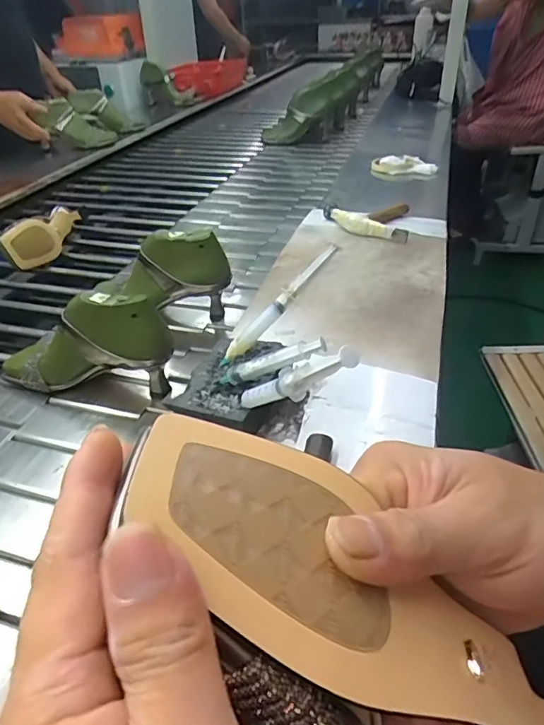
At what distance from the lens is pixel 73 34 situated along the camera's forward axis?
209.3cm

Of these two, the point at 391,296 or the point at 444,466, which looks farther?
the point at 391,296

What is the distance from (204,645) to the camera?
0.413ft

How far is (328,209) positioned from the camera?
3.117 ft

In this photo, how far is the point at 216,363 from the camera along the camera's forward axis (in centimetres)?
54.0

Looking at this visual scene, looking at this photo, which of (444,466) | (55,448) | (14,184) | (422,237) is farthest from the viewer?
(14,184)

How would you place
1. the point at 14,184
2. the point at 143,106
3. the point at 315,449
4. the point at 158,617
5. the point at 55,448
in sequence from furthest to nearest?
the point at 143,106, the point at 14,184, the point at 55,448, the point at 315,449, the point at 158,617

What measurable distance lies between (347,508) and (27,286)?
86.6 centimetres

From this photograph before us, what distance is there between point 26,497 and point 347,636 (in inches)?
17.50

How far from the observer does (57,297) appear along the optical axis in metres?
0.875

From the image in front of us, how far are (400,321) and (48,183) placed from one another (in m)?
1.148

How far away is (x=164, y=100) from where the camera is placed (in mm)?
2053

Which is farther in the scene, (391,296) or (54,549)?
(391,296)

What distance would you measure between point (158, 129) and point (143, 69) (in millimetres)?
453

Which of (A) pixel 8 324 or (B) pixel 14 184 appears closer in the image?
(A) pixel 8 324

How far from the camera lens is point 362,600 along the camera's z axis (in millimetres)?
170

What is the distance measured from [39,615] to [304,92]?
5.836ft

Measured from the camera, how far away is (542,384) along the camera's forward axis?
0.967 metres

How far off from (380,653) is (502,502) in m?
0.071

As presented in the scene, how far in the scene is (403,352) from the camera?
1.946 feet

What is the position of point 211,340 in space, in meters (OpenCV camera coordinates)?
(-0.088, -0.032, 0.757)

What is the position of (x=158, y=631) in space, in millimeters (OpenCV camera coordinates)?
(-27, 64, 123)

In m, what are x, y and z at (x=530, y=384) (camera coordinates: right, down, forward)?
(0.485, 0.040, 0.974)
